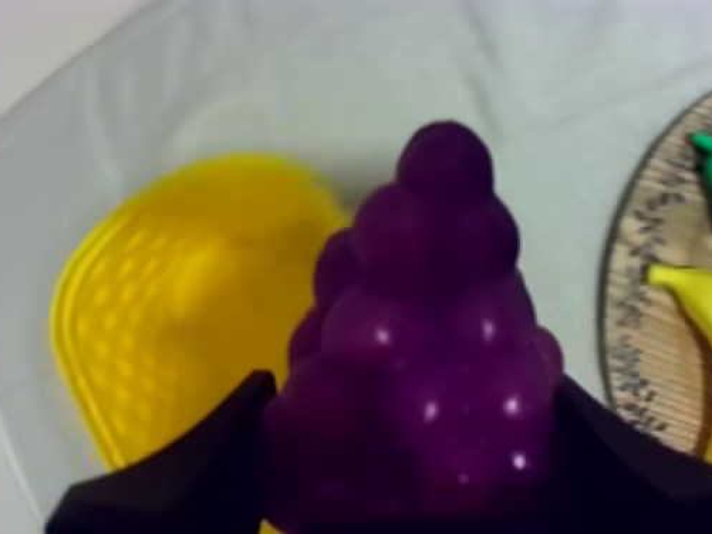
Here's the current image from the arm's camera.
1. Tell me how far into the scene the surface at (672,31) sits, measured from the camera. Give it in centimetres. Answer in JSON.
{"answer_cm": 29.7}
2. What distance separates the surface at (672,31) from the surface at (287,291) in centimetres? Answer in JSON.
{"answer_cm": 31.7}
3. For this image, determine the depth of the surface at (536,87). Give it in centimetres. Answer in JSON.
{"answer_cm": 32.4}
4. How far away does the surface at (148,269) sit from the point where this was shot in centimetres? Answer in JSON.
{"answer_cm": 34.5}
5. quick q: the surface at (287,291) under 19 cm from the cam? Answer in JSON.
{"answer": false}
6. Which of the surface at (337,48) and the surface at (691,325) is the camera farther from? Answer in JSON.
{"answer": "surface at (337,48)"}
